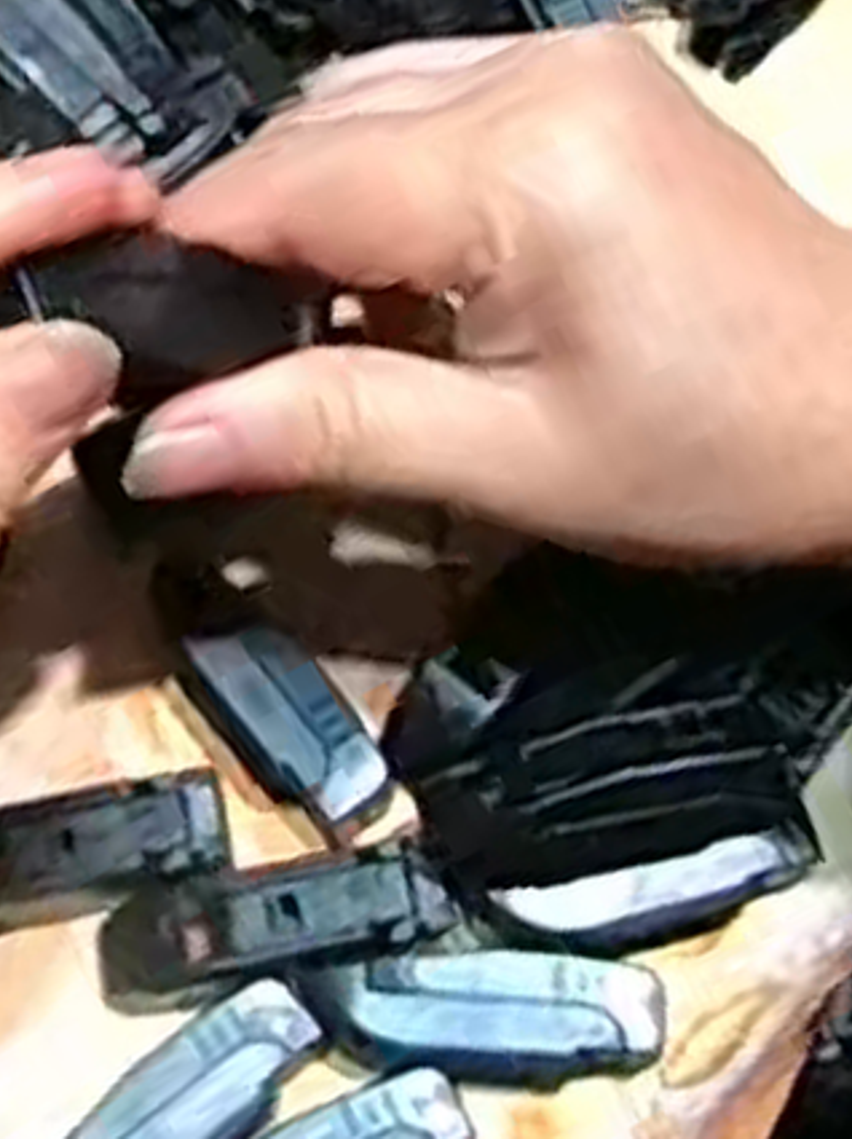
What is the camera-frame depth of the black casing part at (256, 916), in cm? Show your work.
Opposite edges: (99, 966), (438, 877)
Physical span across the view ≈ 5.5 cm
Span in pixels = √((438 − 99)² + (966 − 877)²) = 350 px
Focal length ≈ 2070 px
Distance = focal length × physical span / span in pixels = 2070 × 5.5 / 350 = 32.5 cm
